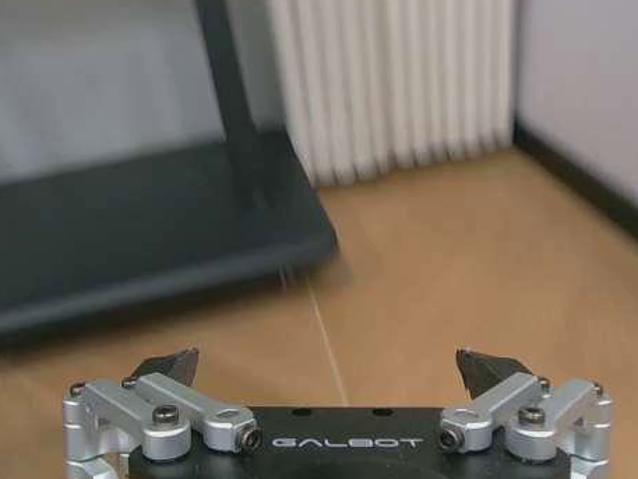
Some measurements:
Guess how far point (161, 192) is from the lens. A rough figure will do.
Point (161, 192) lies at roughly 75 centimetres from the camera.
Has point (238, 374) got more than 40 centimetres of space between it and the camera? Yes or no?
Yes.
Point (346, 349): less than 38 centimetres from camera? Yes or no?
No.
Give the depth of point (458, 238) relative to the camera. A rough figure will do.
Point (458, 238) lies at roughly 72 centimetres from the camera.
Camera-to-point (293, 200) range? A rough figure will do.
As far as I can tell, point (293, 200) is 69 centimetres from the camera.
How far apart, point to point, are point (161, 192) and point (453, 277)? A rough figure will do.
The actual distance between point (161, 192) and point (453, 277) is close to 40 centimetres.
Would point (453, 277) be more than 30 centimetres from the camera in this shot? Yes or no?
Yes.
